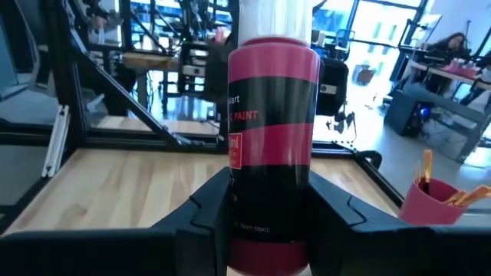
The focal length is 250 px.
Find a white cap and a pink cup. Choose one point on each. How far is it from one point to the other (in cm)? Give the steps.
White cap: at (273, 18), depth ≈ 8.1 cm
Pink cup: at (425, 210), depth ≈ 39.2 cm
Gap across the image ≈ 31.9 cm
Depth gap = 39.2 - 8.1 = 31.1 cm
Distance = √(gap across the image² + depth gap²) = √(31.9² + 31.1²) = 44.6 cm
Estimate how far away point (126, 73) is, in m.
1.623
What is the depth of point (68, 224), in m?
0.398
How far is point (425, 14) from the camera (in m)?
3.886
